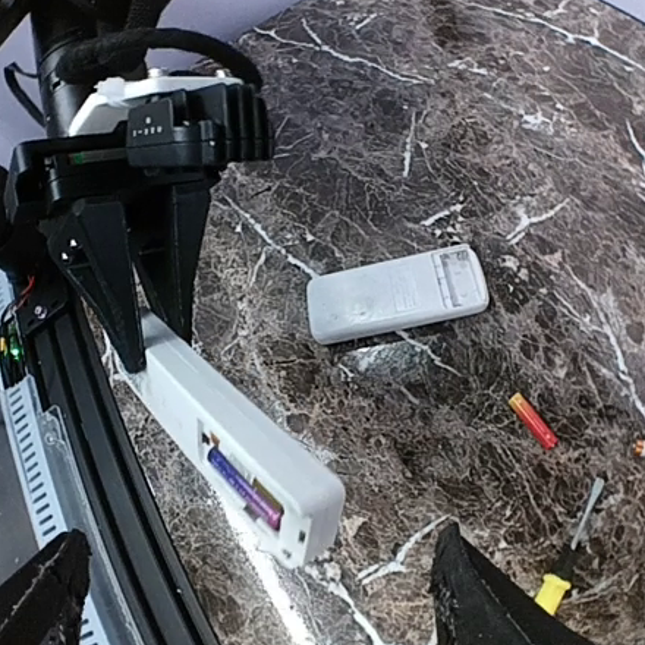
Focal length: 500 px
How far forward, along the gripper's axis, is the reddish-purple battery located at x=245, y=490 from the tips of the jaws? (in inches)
2.5
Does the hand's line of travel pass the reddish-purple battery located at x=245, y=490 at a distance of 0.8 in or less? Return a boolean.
False
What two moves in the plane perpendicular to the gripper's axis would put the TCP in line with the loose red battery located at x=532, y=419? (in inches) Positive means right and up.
(6.9, -4.0)
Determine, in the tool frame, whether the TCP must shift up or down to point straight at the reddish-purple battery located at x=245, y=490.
down
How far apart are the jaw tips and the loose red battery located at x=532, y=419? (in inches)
10.4
